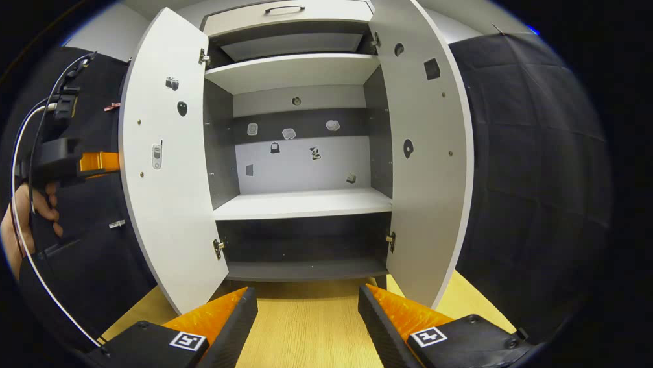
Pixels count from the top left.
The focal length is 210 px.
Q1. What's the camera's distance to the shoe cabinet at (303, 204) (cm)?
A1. 55.0 centimeters

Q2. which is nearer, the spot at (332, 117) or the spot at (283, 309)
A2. the spot at (283, 309)

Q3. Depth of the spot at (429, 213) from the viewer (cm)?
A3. 31.8 centimeters

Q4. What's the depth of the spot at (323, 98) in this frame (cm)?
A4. 68.2 centimeters

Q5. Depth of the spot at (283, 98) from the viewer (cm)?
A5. 67.1 centimeters

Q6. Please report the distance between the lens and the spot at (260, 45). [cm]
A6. 54.4 centimeters

